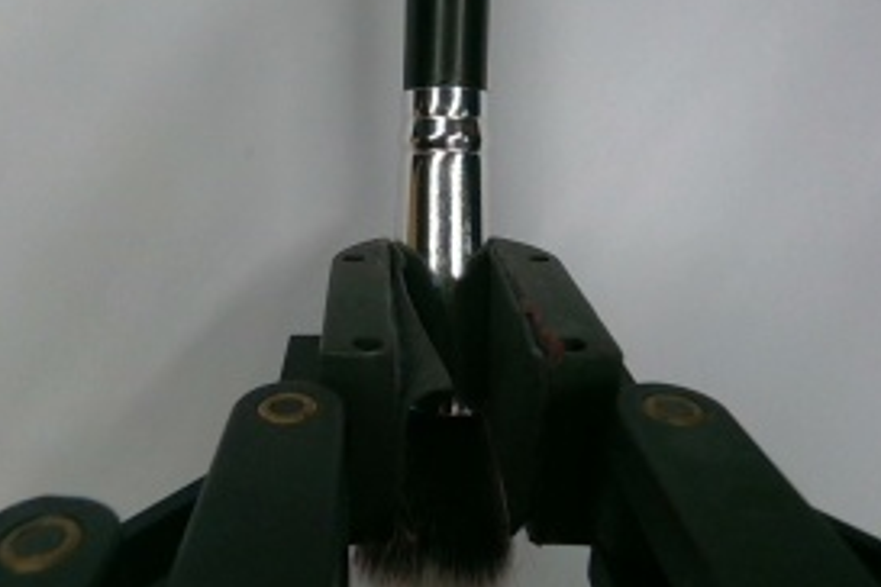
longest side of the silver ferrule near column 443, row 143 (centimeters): 2.4
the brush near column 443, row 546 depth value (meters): 0.085
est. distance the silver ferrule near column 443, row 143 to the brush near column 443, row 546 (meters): 0.049
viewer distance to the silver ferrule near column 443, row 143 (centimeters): 8.4
